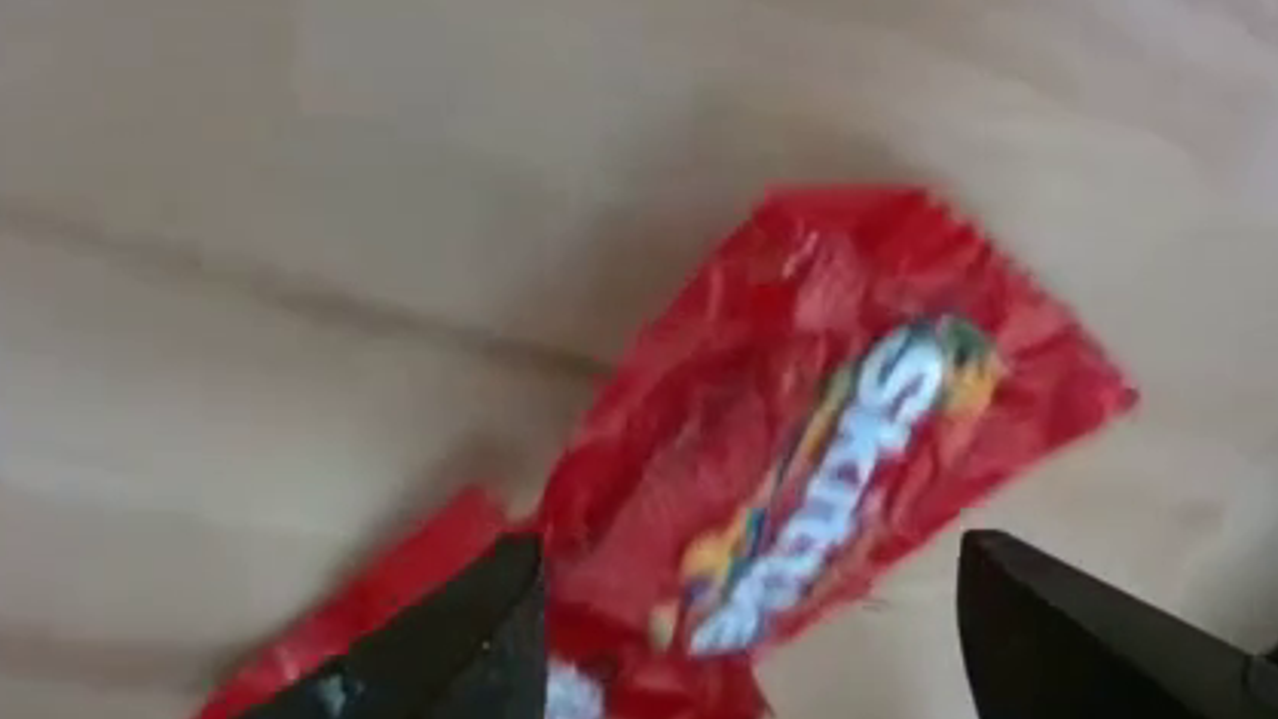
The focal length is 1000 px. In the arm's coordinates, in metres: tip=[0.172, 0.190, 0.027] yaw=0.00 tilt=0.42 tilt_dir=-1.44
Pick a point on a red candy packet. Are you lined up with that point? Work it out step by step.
Red candy packet: pixel (857, 374)
Spot straight below the gripper: (768, 486)
Error right in the image ≈ 0.010 m
Error up in the image ≈ 0.013 m
Image right, in the arm's axes = (cos(yaw), sin(yaw)) = (cos(0.00), sin(0.00)) = (1.000, 0.000)
Image up, in the arm's axes = (-sin(yaw), cos(yaw)) = (0.000, 1.000)
Move = error right × image right + error up × image up = 0.010 × (1.000, 0.000) + 0.013 × (0.000, 1.000) = (0.010, 0.013) m
Goal = tip + move = (0.172, 0.190) + (0.010, 0.013) = (0.182, 0.203) m
Distance to move = √(0.010² + 0.013²) = 0.016 m
Lined up (within 0.02 m)? 0.016 < 0.02, so yes
